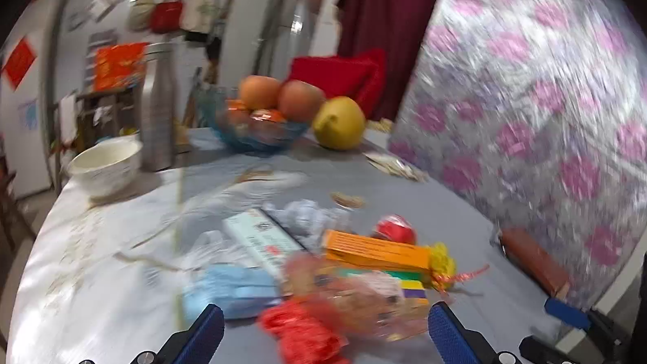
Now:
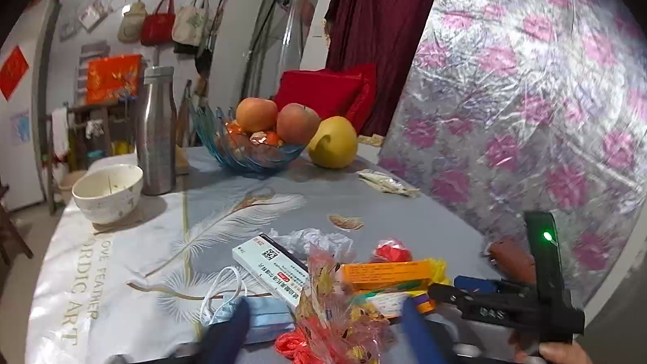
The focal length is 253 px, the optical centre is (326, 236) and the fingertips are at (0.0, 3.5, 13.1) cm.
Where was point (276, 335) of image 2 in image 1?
[260, 310]
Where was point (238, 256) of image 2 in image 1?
[228, 227]
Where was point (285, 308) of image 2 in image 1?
[271, 282]
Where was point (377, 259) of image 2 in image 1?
[376, 235]
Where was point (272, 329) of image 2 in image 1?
[255, 303]
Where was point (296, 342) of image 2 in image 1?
[284, 317]
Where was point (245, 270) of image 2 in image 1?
[233, 243]
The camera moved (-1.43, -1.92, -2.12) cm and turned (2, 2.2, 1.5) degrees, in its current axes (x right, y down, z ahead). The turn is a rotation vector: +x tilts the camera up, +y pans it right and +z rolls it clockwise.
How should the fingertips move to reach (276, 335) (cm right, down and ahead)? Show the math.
In image 1: (260, 310)
Lens distortion: small
Corrected for the turn = (260, 310) rotated by (-2, -2.2, -1.5) degrees = (251, 322)
Parallax in x = 251 - 276 = -25 px
Pixels from centre = 251 - 326 = -75 px
Depth = (focal length * move right - pixels from centre * move ahead) / parallax = (253 * (-1.43) - (-75) * (-2.12)) / (-25) = (-361.79 - 159) / (-25) = -520.79 / (-25) = 20.8 cm
Right of the camera ~ -4.4 cm
Down from the camera ~ 8.7 cm
From the fingertips = (right, down, depth) - fingertips = (-4.4, 8.7, 20.8) - (0.0, 3.5, 13.1) = (-4.4, 5.2, 7.7) cm
Between the fingers? no
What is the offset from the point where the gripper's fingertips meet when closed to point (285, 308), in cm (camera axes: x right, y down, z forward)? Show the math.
In image 1: (271, 282)
Lens distortion: small
Corrected for the turn = (271, 282) rotated by (-2, -2.2, -1.5) degrees = (262, 293)
Parallax in x = 262 - 285 = -23 px
Pixels from centre = 262 - 326 = -64 px
Depth = (focal length * move right - pixels from centre * move ahead) / parallax = (253 * (-1.43) - (-64) * (-2.12)) / (-23) = (-361.79 - 135.68) / (-23) = -497.47 / (-23) = 21.6 cm
Right of the camera ~ -3.7 cm
Down from the camera ~ 6.4 cm
From the fingertips = (right, down, depth) - fingertips = (-3.7, 6.4, 21.6) - (0.0, 3.5, 13.1) = (-3.7, 2.9, 8.5) cm
Between the fingers? no
